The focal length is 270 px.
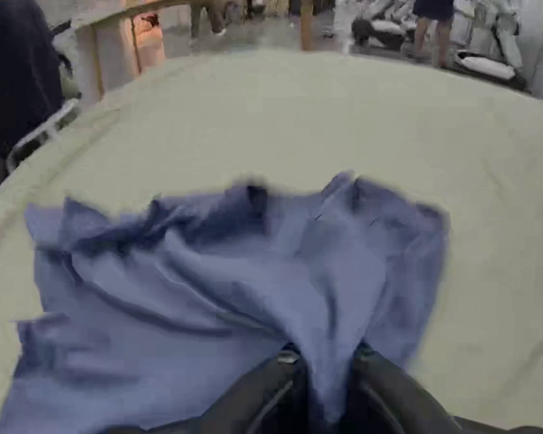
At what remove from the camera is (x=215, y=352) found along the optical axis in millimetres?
140

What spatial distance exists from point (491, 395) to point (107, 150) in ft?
1.846

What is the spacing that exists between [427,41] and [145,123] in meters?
3.014

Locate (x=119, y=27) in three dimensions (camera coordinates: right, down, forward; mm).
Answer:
(-1425, -1634, 1823)

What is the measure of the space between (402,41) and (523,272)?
11.821 ft

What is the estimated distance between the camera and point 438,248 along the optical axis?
0.167m

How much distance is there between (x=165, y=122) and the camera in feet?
1.487

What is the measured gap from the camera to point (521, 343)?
0.444 feet

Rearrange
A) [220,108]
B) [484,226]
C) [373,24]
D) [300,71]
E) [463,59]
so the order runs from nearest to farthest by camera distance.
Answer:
[484,226]
[220,108]
[300,71]
[463,59]
[373,24]

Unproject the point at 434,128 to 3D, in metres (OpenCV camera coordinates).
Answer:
(0.260, -0.148, 0.374)

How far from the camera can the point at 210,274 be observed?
157 mm

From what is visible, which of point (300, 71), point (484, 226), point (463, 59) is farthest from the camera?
point (463, 59)

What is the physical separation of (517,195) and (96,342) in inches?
17.99

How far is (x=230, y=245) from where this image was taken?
0.613 feet

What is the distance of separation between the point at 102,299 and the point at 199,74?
0.667m

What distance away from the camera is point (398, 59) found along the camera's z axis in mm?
2502

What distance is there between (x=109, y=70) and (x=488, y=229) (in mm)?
2633

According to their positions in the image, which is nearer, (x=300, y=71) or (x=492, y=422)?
(x=492, y=422)

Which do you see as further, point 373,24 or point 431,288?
point 373,24

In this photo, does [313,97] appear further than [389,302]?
Yes

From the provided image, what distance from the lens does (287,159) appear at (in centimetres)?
32.9

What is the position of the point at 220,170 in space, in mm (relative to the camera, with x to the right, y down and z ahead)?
(-62, -55, 324)

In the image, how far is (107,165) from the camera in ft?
1.212
